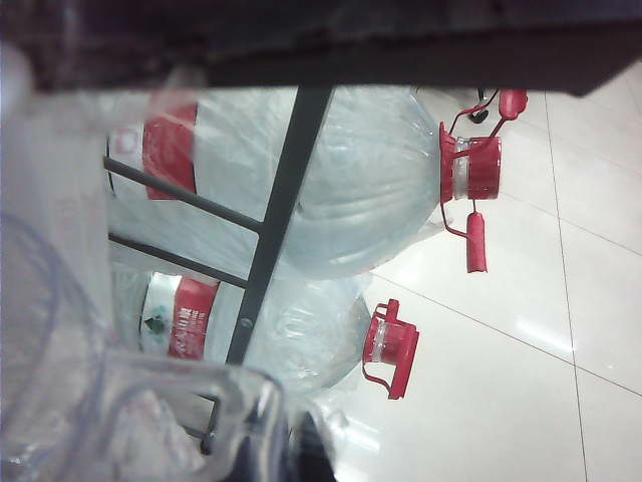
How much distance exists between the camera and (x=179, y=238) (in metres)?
0.48

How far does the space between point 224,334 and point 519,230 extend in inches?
42.75

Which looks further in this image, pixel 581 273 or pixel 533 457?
pixel 581 273

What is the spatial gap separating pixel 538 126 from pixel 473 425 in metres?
1.44

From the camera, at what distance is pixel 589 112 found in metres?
2.18

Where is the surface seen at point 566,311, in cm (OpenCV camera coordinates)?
(63.6, 18.7, 123.1)

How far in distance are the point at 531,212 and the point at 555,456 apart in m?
0.80

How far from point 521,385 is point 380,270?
0.41 metres

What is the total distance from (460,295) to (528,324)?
0.18 meters

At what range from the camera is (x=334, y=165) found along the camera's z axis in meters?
0.40

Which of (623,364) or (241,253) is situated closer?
(241,253)

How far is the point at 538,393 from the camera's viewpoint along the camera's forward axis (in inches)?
40.63

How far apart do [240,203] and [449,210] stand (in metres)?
0.24

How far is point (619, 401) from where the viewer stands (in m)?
1.08

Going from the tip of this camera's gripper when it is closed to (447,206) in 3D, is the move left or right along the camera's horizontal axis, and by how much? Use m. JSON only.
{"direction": "right", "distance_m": 0.143}

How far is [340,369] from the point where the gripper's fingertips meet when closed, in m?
0.60

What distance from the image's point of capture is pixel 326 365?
646mm

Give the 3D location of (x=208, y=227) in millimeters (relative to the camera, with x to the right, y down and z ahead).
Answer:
(-121, -15, 455)

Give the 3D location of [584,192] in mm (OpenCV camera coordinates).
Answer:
(934, -183, 1679)

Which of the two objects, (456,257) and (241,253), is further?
(456,257)

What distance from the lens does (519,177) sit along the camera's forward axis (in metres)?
1.62

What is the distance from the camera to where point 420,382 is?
3.173 feet

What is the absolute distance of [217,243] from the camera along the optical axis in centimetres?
46.4

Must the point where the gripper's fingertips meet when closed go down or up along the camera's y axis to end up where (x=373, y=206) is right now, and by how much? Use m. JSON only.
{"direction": "up", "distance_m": 0.071}

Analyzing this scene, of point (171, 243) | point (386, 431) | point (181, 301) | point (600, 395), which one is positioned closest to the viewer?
point (171, 243)

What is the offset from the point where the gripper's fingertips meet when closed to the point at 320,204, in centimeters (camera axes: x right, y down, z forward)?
(0.1, -7.2, 31.6)

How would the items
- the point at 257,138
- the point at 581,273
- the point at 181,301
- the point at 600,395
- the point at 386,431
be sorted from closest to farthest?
the point at 257,138 < the point at 181,301 < the point at 386,431 < the point at 600,395 < the point at 581,273
